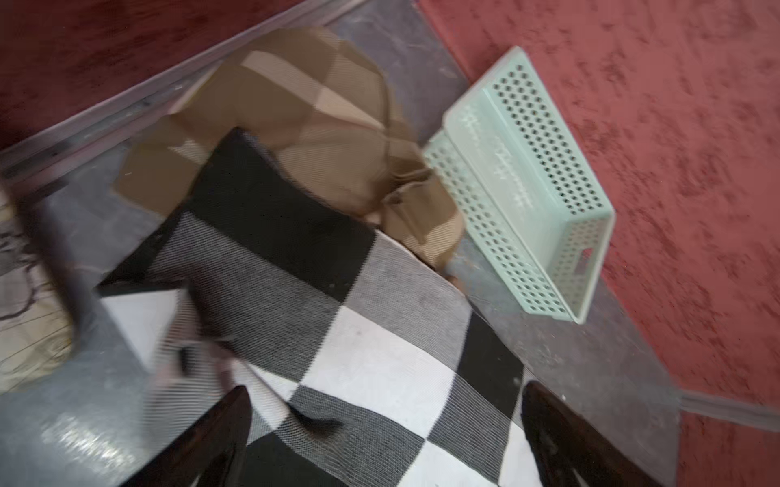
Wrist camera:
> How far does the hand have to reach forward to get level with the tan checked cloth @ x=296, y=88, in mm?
306 mm more.
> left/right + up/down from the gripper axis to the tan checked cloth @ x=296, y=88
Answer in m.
You'd move 0.108 m left and 0.093 m up.
